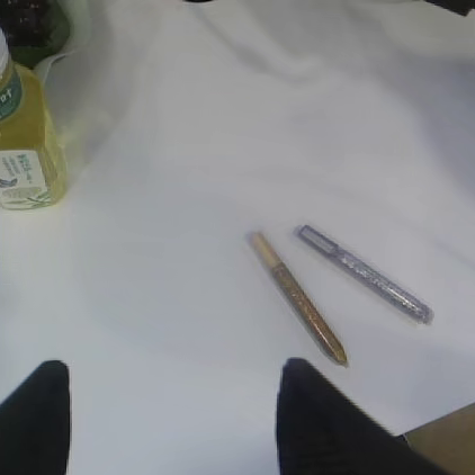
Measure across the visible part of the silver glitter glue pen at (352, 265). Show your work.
Actual size ≈ 13.1 cm
Edges: (299, 229), (432, 320)
Apparent size = √((432 - 299)² + (320 - 229)²) = 161 px
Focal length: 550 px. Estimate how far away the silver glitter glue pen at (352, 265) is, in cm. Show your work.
Depth = focal length · actual size / apparent size = 550 · 13.1 / 161 = 44.8 cm
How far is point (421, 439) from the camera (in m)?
0.452
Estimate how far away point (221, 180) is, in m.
0.479
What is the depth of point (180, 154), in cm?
48.1
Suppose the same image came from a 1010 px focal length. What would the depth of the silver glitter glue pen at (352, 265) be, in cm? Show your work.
Depth = focal length · actual size / apparent size = 1010 · 13.1 / 161 = 82.2 cm
